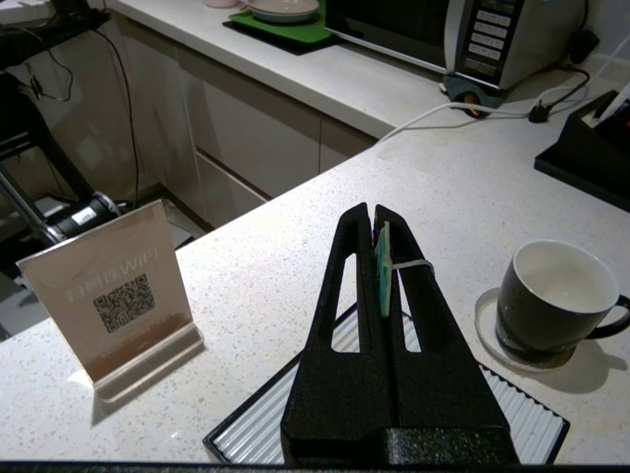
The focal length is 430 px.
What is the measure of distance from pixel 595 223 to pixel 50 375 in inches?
26.47

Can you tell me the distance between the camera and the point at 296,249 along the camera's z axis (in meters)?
0.52

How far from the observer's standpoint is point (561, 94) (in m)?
0.88

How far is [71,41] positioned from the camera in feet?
4.53

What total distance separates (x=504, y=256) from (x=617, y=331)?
159 millimetres

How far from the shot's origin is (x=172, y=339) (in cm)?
41.7

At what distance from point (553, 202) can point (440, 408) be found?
0.63 m

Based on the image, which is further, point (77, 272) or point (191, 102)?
point (191, 102)

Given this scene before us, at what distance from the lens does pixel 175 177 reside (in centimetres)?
171.5

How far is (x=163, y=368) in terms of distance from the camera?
0.40 metres

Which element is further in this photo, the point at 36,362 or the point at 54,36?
the point at 54,36

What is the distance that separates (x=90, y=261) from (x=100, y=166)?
1.54 m

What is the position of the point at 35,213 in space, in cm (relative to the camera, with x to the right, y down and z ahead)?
(-69.3, -5.7, 108.9)

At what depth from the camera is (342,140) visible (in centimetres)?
91.4

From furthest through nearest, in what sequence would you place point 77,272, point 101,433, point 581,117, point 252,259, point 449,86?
1. point 449,86
2. point 581,117
3. point 252,259
4. point 101,433
5. point 77,272

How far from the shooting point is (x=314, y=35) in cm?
106.4

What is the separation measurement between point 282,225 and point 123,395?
0.27m

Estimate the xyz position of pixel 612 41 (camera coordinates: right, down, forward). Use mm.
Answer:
(678, -445, 943)

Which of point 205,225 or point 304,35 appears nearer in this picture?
point 304,35

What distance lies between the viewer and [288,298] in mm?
467

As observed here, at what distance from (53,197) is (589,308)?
1.65 m

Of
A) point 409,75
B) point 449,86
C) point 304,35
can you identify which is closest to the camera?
point 449,86

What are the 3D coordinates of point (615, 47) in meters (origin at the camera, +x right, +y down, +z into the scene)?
(0.686, -0.432, 0.946)
